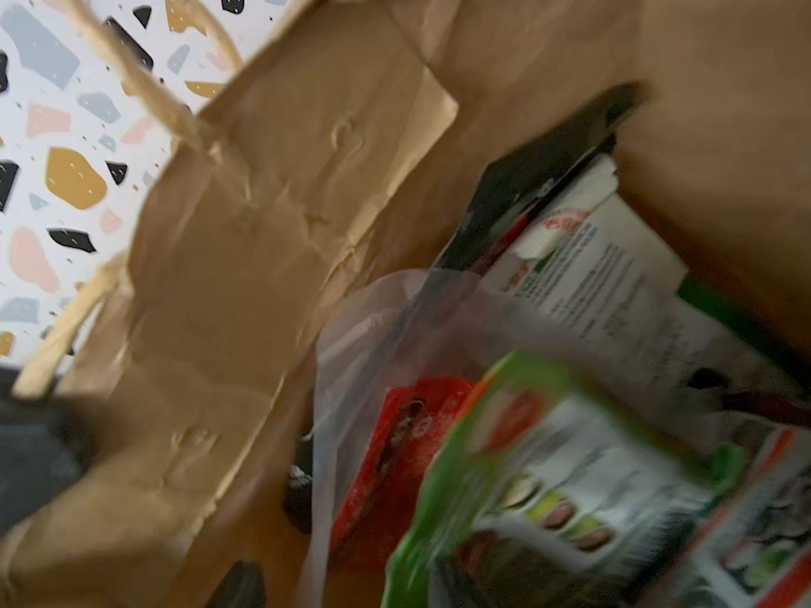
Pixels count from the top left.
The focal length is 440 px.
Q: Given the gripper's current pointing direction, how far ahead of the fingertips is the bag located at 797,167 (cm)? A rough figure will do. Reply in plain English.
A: Roughly 7 centimeters ahead of the tips.
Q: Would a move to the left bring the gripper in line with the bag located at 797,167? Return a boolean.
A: false
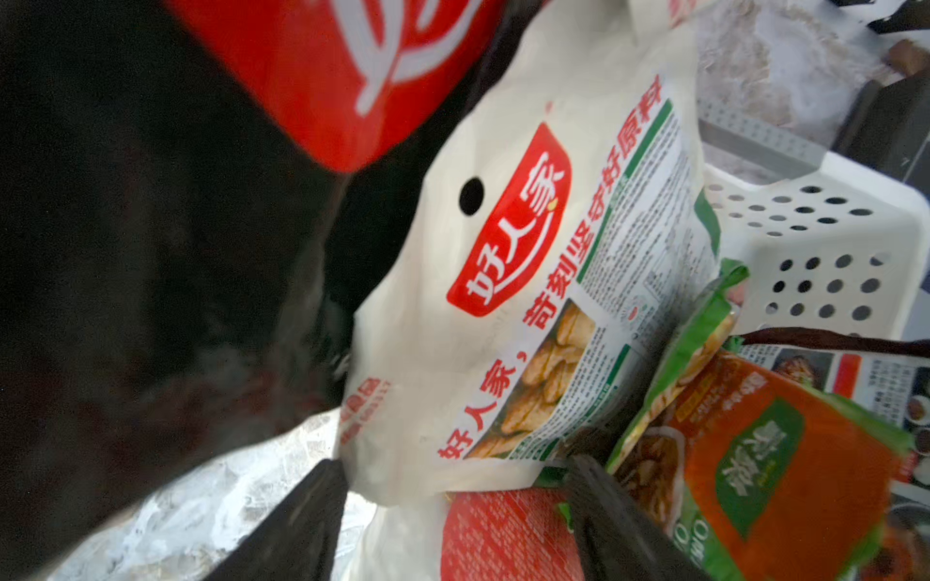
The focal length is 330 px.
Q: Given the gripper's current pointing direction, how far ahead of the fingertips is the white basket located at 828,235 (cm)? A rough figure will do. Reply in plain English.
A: Roughly 13 centimeters ahead of the tips.
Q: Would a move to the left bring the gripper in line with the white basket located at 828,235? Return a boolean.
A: false
